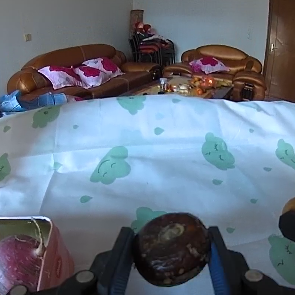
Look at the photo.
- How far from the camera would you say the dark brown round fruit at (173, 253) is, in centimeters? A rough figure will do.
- The dark brown round fruit at (173, 253) sits about 10 centimeters away.
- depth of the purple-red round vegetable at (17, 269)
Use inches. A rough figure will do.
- Maybe 4 inches.
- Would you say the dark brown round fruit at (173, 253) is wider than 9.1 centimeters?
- No.
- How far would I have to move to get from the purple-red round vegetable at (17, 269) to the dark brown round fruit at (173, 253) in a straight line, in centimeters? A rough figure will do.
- They're about 10 centimeters apart.
